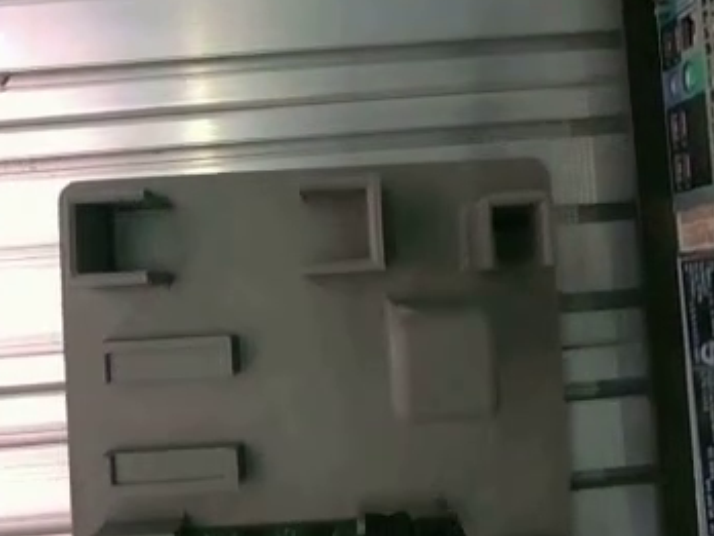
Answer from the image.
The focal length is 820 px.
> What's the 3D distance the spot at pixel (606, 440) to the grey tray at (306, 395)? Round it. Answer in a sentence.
The distance separating the spot at pixel (606, 440) and the grey tray at (306, 395) is roughly 14 cm.
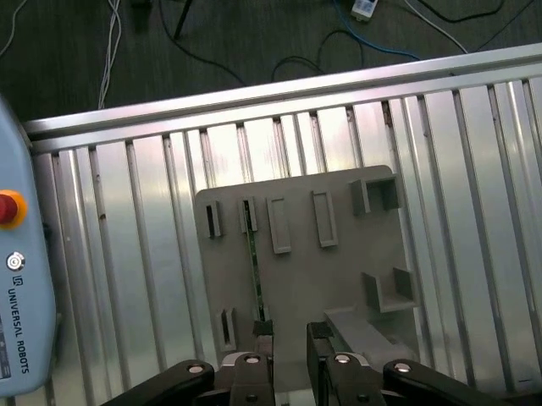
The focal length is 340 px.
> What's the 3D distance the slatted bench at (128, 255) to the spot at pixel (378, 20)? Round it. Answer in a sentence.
The distance separating the slatted bench at (128, 255) and the spot at pixel (378, 20) is roughly 127 cm.
